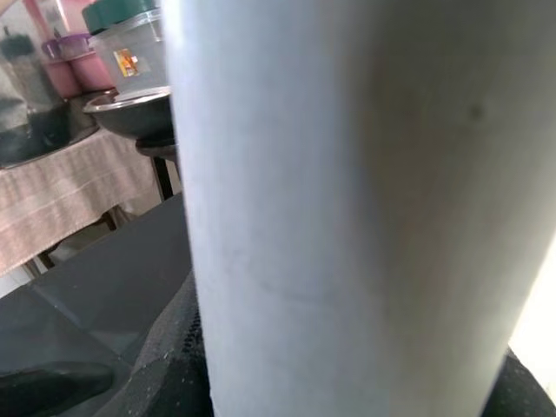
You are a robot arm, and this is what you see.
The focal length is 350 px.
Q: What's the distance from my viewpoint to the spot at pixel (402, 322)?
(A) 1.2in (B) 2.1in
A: B
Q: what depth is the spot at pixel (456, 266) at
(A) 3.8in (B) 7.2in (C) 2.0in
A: C
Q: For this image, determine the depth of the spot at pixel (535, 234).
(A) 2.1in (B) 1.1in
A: A
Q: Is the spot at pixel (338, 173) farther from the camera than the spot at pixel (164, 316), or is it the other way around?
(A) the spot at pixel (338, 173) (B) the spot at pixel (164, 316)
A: B
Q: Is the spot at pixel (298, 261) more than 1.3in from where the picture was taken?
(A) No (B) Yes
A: B
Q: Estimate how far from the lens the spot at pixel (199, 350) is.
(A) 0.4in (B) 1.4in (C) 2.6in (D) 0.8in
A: C
